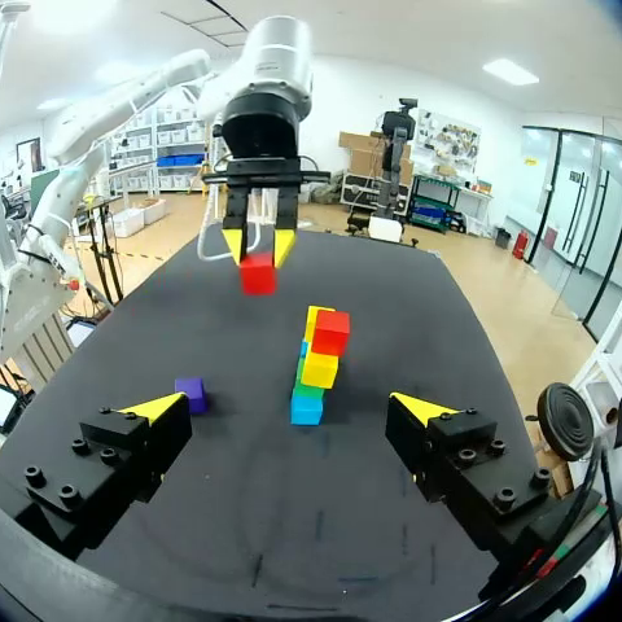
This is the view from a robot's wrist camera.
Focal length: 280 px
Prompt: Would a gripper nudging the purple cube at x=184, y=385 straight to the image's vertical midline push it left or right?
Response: Right.

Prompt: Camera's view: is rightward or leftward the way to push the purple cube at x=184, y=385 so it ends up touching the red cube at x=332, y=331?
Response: Rightward.

